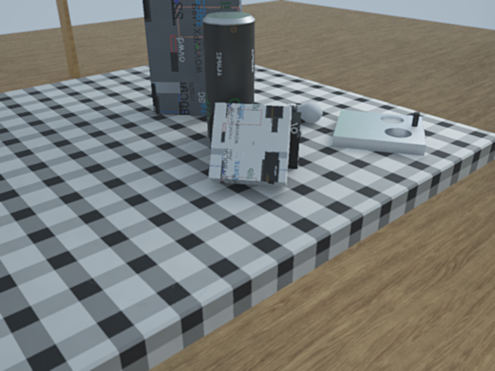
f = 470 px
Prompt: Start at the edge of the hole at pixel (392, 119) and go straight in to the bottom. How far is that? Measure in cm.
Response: 0.4

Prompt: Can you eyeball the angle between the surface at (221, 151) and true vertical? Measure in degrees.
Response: 37

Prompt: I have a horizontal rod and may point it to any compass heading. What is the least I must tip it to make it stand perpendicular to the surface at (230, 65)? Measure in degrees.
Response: 0

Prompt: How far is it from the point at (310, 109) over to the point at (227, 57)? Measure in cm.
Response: 13.9

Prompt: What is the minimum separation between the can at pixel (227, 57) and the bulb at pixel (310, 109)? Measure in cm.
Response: 6.1

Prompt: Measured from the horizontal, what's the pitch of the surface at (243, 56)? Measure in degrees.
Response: 90

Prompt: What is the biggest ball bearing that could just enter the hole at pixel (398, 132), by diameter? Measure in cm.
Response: 3.0

